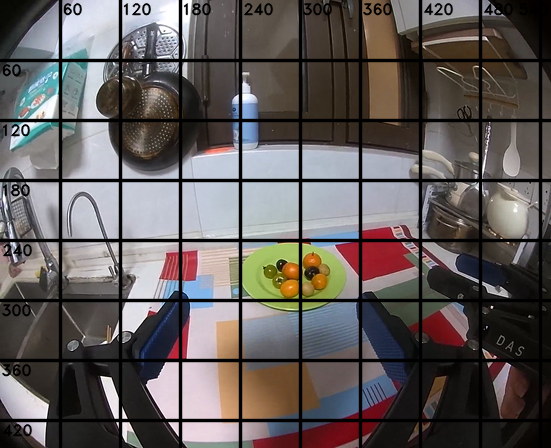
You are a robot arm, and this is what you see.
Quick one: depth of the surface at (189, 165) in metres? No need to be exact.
About 0.43 metres

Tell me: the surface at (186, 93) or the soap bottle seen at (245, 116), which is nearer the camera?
The surface at (186, 93)

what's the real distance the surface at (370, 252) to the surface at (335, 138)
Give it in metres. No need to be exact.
About 0.33 metres

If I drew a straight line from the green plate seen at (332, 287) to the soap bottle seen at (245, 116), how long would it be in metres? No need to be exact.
About 0.40 metres

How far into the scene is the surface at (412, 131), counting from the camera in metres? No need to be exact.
About 0.56 metres

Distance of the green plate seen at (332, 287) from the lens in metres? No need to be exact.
About 0.39 metres

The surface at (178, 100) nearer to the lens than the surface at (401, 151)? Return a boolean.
True

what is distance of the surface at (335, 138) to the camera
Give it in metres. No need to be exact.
About 0.54 metres

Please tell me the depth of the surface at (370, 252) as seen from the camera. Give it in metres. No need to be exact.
About 0.52 metres

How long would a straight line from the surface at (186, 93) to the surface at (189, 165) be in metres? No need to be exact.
About 0.16 metres

